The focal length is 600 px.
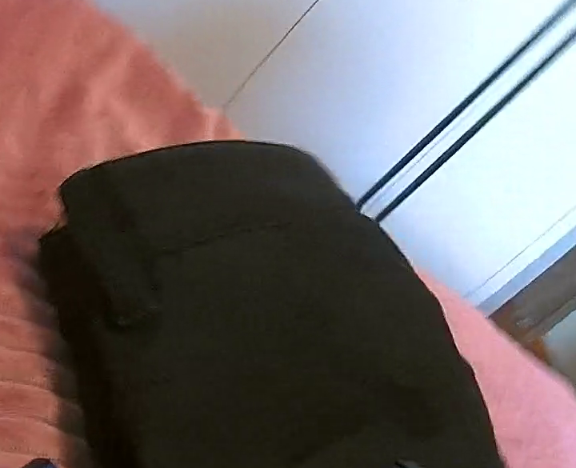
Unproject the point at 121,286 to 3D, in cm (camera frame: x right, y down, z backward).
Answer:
(-5.1, 1.5, -18.2)

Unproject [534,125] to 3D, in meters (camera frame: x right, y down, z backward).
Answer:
(0.588, -0.273, -1.354)

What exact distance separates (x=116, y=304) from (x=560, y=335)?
2.920 meters

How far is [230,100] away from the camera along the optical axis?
1.261 m

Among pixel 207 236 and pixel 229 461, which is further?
pixel 207 236

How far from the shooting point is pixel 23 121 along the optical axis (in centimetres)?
25.6

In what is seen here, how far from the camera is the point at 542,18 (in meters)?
1.223

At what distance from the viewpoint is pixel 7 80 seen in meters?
0.267

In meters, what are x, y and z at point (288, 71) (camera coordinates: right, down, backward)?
(0.006, -0.339, -1.239)

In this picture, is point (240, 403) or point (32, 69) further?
point (32, 69)

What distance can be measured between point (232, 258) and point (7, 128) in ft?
0.410

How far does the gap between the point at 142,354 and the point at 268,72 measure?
44.27 inches

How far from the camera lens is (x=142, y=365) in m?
0.173

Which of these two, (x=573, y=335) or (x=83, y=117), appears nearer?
(x=83, y=117)

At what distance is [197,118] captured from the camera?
1.269 ft

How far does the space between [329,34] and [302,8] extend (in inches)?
3.09

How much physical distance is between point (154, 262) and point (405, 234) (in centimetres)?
132.5

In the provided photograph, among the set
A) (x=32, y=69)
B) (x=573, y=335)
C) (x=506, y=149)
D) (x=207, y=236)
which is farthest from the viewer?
(x=573, y=335)

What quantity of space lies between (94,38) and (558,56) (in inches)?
48.20

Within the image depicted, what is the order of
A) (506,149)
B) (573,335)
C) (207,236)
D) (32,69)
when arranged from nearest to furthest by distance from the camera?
(207,236)
(32,69)
(506,149)
(573,335)

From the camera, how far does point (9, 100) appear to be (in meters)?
0.259

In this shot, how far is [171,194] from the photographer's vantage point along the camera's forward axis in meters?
0.213

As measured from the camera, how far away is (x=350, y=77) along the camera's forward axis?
49.53 inches
